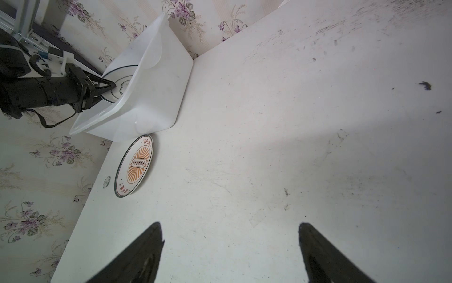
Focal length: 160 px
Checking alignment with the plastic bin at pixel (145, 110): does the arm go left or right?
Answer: Left.
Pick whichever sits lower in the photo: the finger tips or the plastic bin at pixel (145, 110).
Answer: The finger tips.
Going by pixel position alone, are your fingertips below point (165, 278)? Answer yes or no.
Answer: No.
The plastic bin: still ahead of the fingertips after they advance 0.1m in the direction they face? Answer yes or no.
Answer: Yes.
